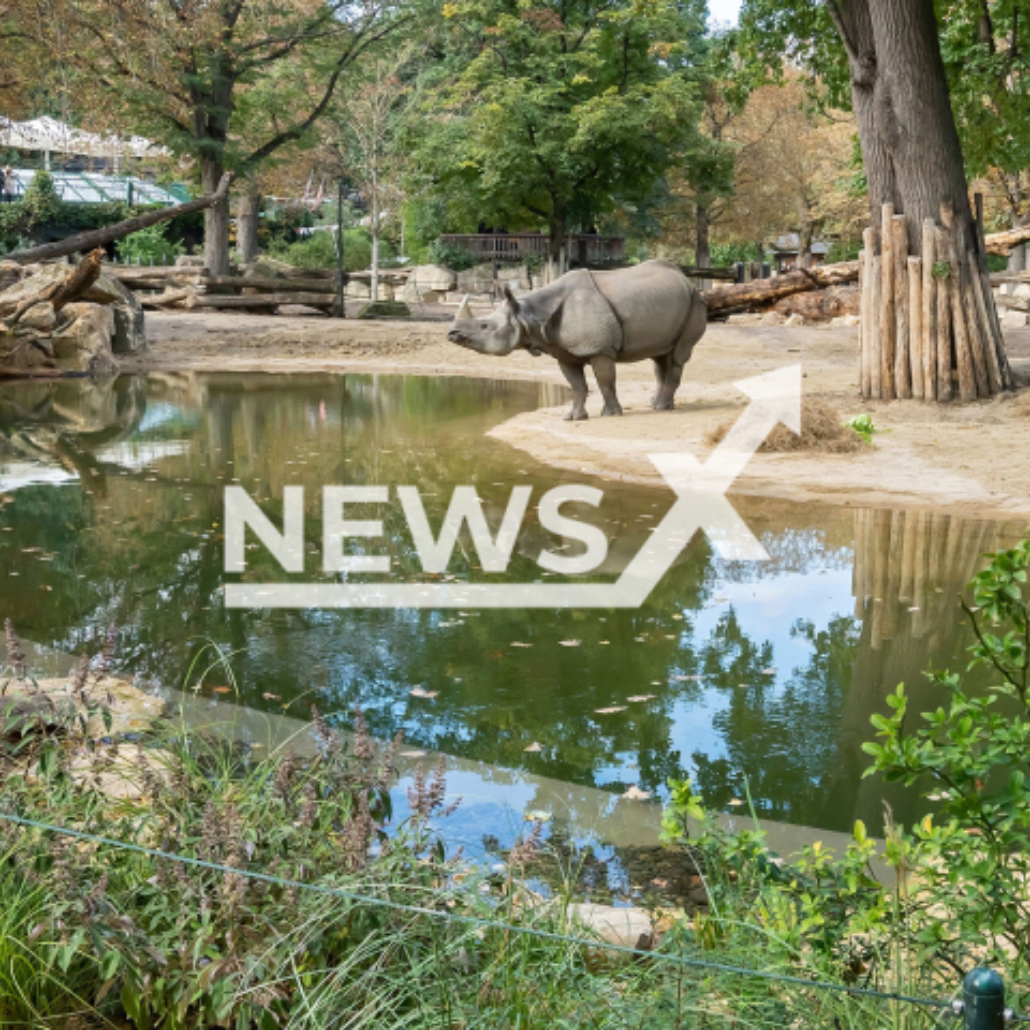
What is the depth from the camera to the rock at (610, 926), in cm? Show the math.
Opposite edges: (569, 917), (653, 929)
Actual size across the view ≈ 22.7 cm
Size in the image = √((653 - 569)² + (929 - 917)²) = 85 px
Focal length ≈ 1380 px
Distance from the camera = focal length · actual size / size in the image = 1380 · 22.7 / 85 = 368.5 cm
